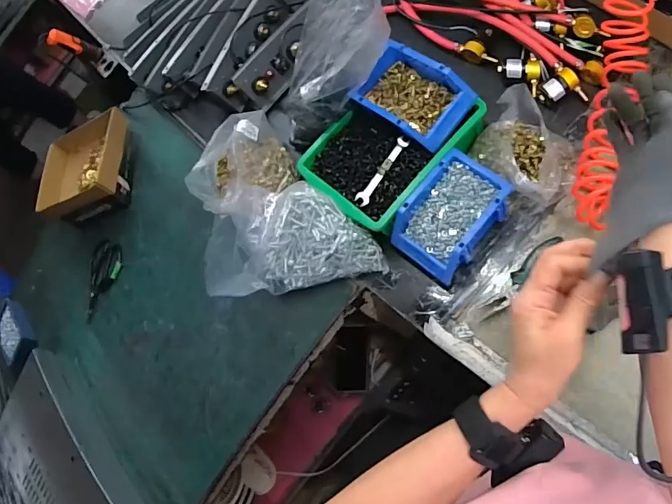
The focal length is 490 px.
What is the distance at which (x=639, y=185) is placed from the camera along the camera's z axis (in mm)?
302

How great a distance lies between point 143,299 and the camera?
843mm

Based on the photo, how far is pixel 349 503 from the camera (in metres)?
0.348

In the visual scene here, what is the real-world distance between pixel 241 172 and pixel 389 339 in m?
0.489

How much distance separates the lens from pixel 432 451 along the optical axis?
341mm

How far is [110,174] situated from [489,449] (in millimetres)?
815

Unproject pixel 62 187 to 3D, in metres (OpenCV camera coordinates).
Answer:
(-0.601, -0.137, 0.932)

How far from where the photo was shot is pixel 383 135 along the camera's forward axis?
27.17 inches

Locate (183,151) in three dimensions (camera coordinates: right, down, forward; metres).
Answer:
(-0.309, -0.193, 0.924)

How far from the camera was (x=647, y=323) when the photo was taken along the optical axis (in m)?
0.259

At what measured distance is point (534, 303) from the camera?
328 millimetres

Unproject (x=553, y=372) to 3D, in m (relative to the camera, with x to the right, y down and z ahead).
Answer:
(0.151, 0.087, 0.314)

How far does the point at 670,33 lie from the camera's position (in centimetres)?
58.6

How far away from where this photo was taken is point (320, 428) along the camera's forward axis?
1.070 metres

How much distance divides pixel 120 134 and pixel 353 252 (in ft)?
1.757
